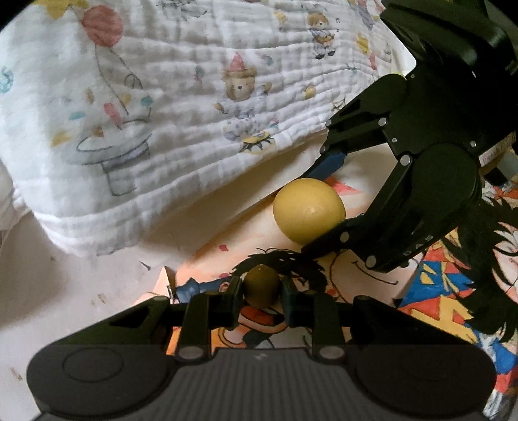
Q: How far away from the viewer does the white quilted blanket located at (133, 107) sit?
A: 8.4 centimetres
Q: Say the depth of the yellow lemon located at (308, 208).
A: 17.3 centimetres
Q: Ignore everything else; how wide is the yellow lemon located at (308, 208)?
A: 5.3 centimetres
